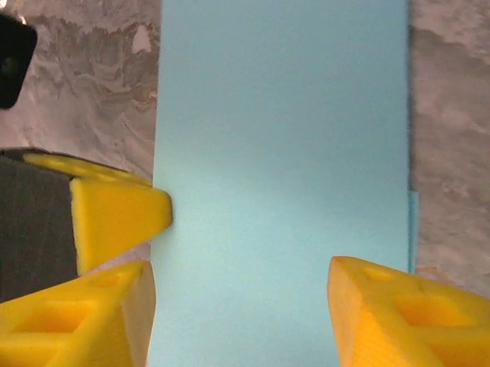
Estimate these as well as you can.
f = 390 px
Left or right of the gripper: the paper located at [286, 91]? right
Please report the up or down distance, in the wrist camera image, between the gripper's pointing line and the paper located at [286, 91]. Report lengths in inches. up by 0.7
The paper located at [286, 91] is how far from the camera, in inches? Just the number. 6.4
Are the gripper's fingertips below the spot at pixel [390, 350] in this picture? no
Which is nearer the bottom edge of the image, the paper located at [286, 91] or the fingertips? the fingertips
